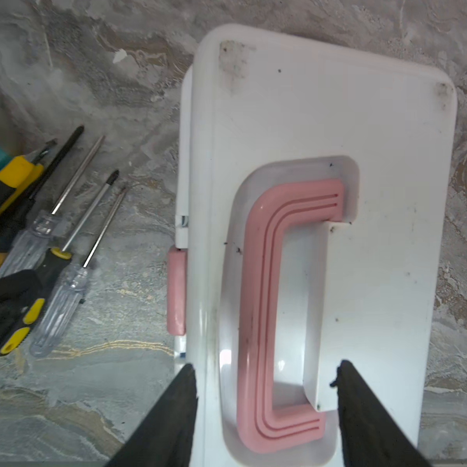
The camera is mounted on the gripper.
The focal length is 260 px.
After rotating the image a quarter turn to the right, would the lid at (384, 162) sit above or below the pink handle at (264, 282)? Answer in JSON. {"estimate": "below"}
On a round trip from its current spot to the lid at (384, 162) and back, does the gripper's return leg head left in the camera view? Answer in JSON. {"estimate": "yes"}
